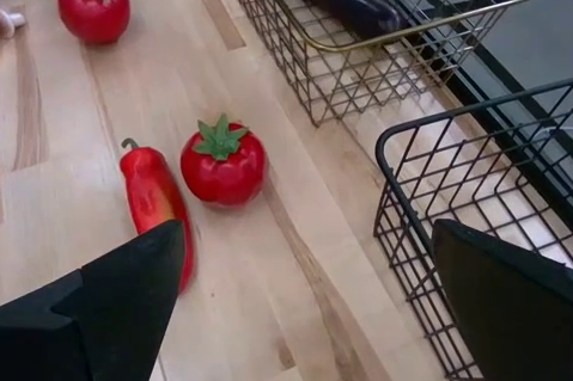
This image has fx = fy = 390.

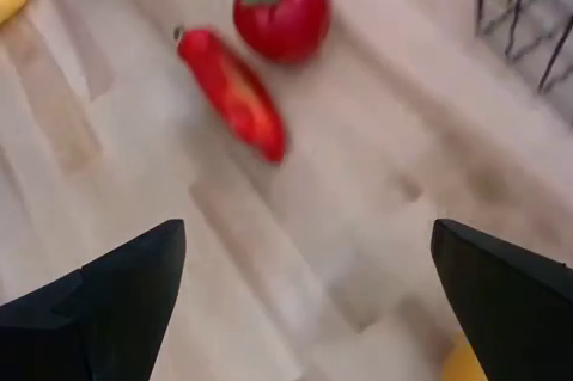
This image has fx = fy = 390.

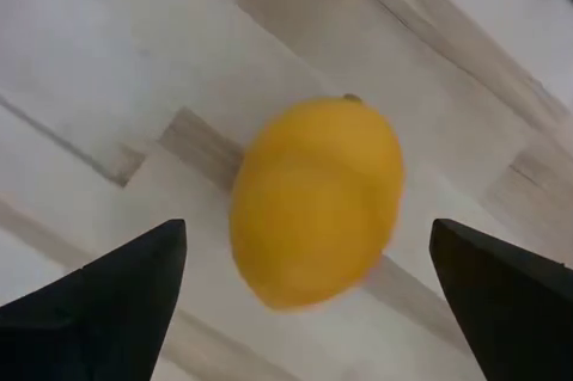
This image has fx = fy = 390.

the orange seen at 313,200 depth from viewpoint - 114 mm
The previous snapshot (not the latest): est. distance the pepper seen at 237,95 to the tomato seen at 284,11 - 63 mm
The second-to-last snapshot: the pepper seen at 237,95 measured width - 39 mm
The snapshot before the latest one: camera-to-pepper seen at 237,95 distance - 272 mm
